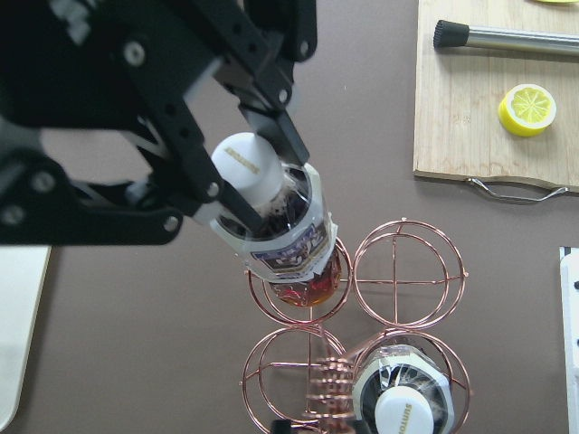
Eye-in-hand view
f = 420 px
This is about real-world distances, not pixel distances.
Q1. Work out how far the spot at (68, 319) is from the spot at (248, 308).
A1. The distance separating the spot at (68, 319) and the spot at (248, 308) is roughly 199 millimeters.

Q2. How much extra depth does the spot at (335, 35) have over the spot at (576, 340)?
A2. Relative to the spot at (576, 340), the spot at (335, 35) is further back by 121 millimeters.

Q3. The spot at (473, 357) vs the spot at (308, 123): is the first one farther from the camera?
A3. nope

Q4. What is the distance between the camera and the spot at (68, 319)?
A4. From the viewpoint of this photo, the spot at (68, 319) is 463 millimeters away.

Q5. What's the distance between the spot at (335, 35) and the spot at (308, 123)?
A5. The distance of the spot at (335, 35) from the spot at (308, 123) is about 135 millimeters.

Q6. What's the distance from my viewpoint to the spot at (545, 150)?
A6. The spot at (545, 150) lies at roughly 490 millimeters from the camera.

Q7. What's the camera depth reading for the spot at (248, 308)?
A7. The camera is separated from the spot at (248, 308) by 462 millimeters.

